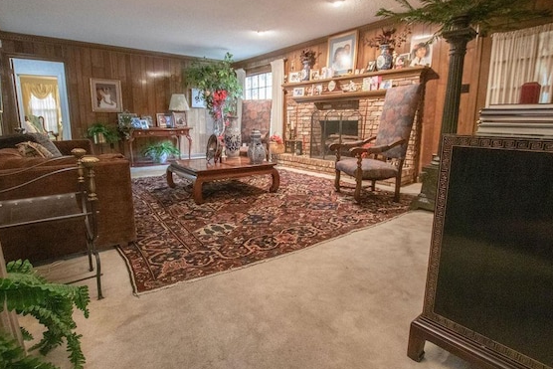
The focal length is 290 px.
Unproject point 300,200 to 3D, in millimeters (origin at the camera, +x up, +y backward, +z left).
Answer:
(-168, -3150, -265)

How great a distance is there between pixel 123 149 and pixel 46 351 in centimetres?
590

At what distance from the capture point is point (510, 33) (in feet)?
10.5

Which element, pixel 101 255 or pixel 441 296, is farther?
pixel 101 255

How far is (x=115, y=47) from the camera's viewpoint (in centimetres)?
579

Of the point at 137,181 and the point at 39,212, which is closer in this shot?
the point at 39,212

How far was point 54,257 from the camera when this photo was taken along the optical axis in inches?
69.5

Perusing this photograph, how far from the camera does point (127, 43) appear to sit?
18.3 ft

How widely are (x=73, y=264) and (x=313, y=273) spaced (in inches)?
56.9

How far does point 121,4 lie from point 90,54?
2.58 metres

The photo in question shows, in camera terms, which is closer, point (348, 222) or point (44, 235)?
point (44, 235)

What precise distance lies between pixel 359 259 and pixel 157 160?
5598 mm

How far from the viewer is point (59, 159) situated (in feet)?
5.91

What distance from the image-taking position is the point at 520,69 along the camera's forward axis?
315cm

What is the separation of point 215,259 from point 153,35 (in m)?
4.84

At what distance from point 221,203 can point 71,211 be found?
1.55 metres

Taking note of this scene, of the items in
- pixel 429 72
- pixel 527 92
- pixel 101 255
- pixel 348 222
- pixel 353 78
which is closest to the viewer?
pixel 527 92

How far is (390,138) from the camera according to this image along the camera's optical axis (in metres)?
3.23

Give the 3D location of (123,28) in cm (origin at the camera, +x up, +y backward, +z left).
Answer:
(258, -466, 252)

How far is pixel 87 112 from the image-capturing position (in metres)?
5.79

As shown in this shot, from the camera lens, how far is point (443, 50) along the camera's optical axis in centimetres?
380

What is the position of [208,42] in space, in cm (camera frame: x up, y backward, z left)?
(278, -553, 133)

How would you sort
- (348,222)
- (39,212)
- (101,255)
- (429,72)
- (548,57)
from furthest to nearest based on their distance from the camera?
1. (429,72)
2. (548,57)
3. (348,222)
4. (101,255)
5. (39,212)
